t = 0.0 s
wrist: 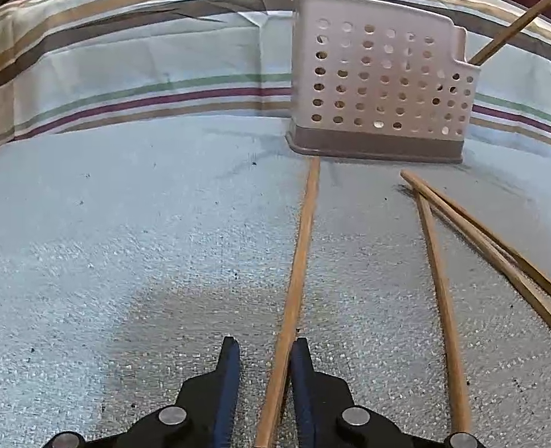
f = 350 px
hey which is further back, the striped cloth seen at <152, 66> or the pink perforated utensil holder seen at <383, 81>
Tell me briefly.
The striped cloth is the farther one.
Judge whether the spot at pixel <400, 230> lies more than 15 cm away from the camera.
yes
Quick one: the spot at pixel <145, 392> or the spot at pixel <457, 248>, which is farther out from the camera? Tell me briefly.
The spot at pixel <457, 248> is further away.
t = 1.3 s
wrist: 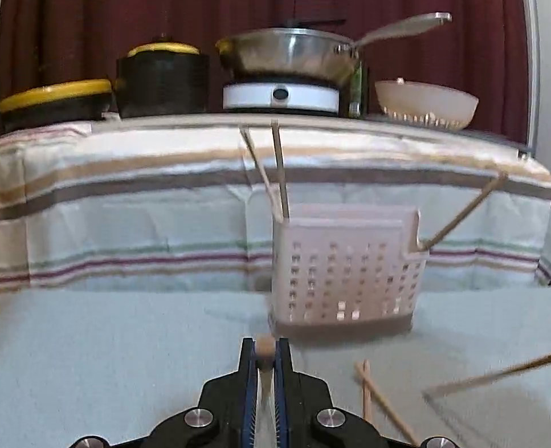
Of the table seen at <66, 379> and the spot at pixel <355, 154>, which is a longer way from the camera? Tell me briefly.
Probably the spot at pixel <355, 154>.
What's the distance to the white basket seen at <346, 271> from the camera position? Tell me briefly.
Close to 37.9 cm.
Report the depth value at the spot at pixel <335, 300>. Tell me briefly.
38.5 cm.
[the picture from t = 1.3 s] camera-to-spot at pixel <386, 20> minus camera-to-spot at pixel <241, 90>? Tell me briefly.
by 30.4 cm
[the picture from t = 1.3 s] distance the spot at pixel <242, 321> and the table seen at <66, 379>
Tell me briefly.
That's roughly 22.6 cm.
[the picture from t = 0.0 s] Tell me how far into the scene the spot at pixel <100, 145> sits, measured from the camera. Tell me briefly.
Around 33.7 cm.
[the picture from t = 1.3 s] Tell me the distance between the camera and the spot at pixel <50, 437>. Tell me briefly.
Maybe 21.9 cm.
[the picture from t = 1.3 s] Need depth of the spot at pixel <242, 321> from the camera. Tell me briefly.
Approximately 42.9 cm.
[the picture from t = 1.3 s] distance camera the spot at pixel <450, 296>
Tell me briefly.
Depth: 50.4 cm.
